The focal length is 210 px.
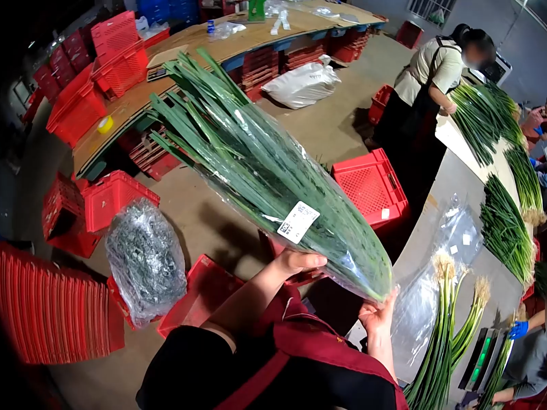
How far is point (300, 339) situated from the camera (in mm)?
239

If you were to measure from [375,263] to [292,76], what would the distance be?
2069 millimetres

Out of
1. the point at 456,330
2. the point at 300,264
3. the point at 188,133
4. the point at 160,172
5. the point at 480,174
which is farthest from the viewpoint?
the point at 160,172

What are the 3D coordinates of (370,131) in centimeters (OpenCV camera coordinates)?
(96.3, -76.1, 188.0)

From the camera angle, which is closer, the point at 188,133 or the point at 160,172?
the point at 188,133

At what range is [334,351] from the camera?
0.737 ft

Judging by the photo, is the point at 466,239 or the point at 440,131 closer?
the point at 466,239

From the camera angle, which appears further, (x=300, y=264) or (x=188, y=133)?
(x=300, y=264)

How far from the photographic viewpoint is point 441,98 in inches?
32.09

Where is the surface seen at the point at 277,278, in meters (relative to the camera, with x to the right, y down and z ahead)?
(0.005, 0.124, 0.339)

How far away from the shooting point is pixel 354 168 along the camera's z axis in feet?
3.617

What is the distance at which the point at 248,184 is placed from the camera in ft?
0.792

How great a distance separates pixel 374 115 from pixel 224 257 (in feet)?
6.598

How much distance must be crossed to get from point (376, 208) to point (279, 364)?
983mm

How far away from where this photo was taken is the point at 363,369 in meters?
0.198

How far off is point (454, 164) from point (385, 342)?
1059 mm

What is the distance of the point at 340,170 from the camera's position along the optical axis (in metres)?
1.109

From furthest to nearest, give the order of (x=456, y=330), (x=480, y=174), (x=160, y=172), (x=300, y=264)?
(x=160, y=172) → (x=480, y=174) → (x=456, y=330) → (x=300, y=264)

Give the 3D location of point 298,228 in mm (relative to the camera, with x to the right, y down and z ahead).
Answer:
(30, 29, 252)

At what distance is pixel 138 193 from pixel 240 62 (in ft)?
3.830

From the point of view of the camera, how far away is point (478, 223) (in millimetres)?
705

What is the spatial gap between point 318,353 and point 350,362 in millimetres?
50

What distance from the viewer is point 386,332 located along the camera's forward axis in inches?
13.52
